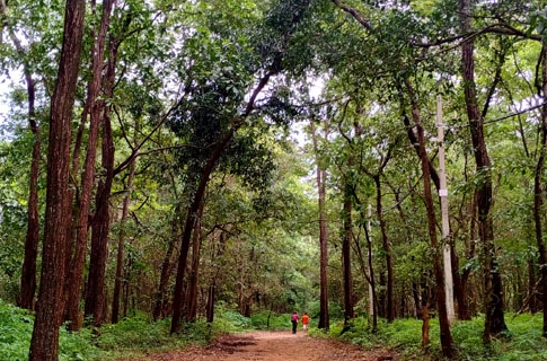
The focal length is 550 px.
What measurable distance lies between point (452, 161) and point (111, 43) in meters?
16.1

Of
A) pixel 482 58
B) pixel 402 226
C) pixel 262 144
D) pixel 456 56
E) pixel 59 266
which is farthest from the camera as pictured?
pixel 402 226

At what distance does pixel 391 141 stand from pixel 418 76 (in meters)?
3.63

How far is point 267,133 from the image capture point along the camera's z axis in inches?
737

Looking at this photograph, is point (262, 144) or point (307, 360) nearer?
point (307, 360)

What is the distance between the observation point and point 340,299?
4663 cm

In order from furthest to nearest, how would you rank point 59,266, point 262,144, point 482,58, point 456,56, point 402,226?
1. point 402,226
2. point 262,144
3. point 482,58
4. point 456,56
5. point 59,266

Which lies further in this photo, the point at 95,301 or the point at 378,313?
the point at 378,313

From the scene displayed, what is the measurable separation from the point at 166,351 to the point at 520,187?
1567cm

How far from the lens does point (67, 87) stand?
19.4ft

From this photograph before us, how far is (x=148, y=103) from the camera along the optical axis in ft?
54.8

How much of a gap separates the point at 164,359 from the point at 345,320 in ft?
32.4

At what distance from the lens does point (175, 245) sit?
79.5 ft

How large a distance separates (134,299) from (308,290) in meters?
20.2

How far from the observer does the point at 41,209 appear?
2088 centimetres

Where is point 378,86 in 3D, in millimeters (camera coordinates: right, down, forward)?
(2087, -1904, 11281)

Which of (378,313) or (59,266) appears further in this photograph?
(378,313)

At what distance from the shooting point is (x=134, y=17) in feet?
44.5

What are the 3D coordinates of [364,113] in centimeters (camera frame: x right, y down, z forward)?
(283, -211, 1754)

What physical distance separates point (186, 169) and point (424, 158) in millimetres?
9125

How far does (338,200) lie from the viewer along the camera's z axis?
22.0 metres

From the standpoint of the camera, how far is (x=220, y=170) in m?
19.4

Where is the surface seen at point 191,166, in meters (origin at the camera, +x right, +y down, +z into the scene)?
(-2.90, -0.50, 19.06)
